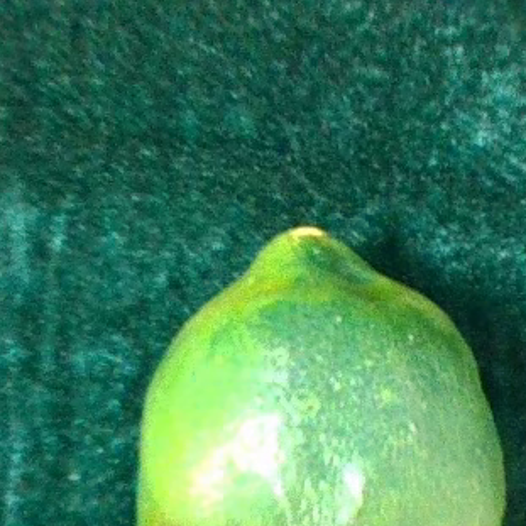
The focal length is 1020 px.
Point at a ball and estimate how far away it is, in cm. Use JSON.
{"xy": [320, 499], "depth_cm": 14.6}
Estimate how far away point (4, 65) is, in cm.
19.5
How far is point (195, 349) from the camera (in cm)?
15.8
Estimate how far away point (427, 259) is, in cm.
19.9
